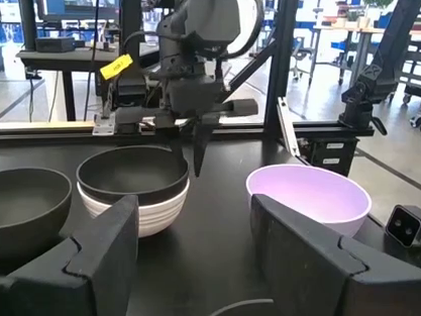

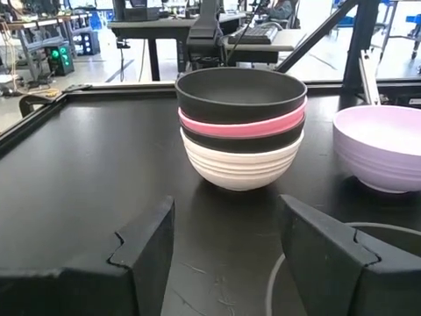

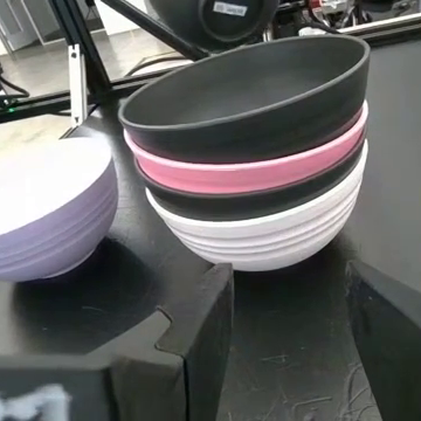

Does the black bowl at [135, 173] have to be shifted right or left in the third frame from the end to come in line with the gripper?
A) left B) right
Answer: B
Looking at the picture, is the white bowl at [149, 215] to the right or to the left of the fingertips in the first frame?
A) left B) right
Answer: A
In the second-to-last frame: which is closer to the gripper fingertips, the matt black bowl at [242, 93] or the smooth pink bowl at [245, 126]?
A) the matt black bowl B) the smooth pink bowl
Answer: B
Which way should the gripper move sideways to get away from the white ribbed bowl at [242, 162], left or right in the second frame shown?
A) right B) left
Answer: B
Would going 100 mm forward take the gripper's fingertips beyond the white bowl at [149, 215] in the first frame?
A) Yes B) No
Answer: B
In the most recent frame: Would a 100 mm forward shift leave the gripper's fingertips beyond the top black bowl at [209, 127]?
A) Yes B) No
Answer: A
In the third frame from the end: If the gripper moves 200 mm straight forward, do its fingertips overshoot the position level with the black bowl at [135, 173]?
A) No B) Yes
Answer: A
